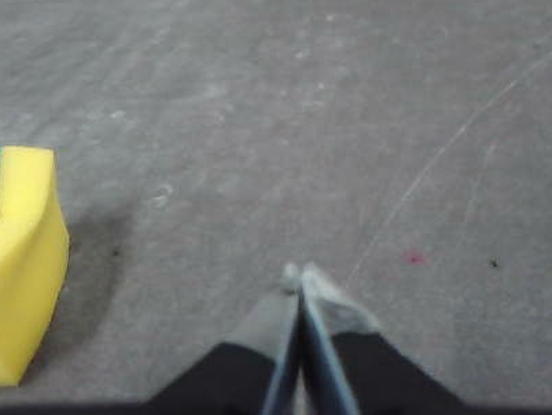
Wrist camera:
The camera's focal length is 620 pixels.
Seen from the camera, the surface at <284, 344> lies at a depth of 10 centimetres.
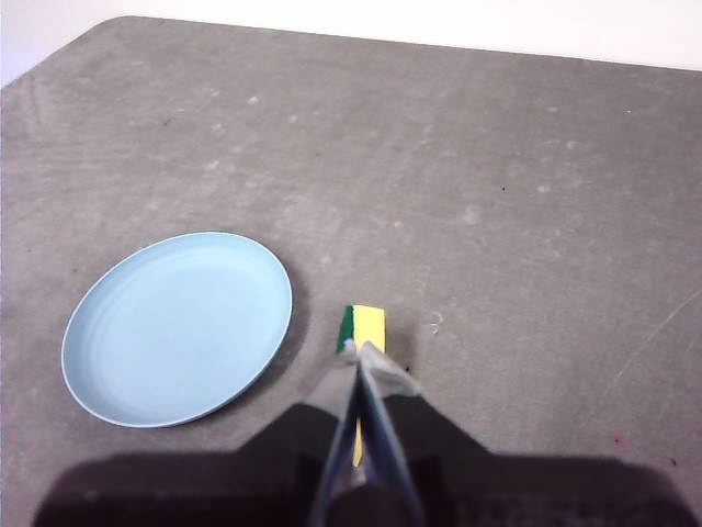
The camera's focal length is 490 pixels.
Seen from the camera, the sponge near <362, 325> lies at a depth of 36 centimetres.
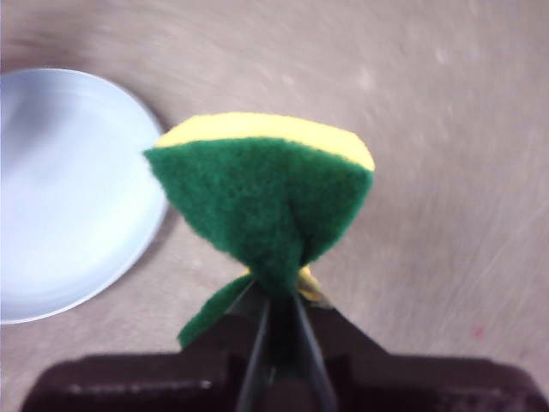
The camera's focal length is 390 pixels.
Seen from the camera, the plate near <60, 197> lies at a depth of 30 centimetres.
